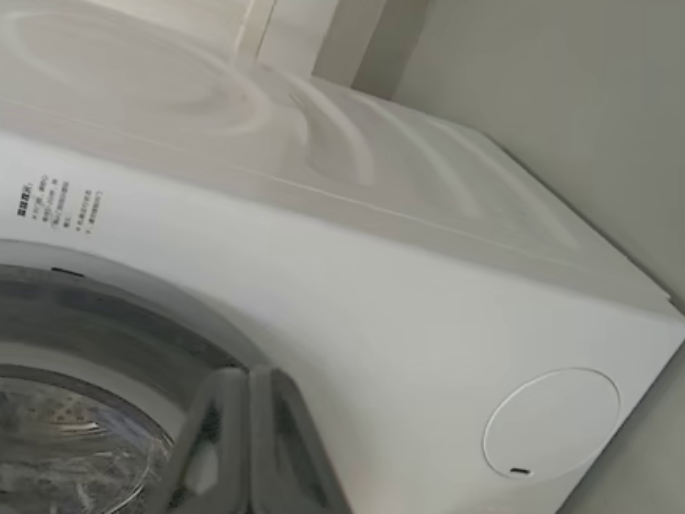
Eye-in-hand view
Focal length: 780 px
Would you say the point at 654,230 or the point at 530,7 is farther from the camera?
point at 530,7
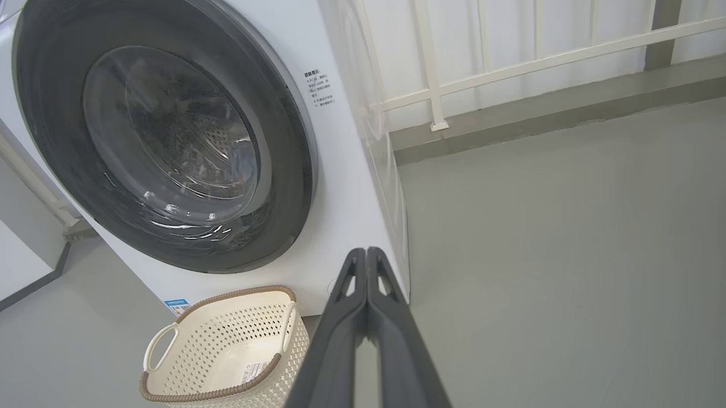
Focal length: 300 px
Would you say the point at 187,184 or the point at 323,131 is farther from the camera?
point at 187,184
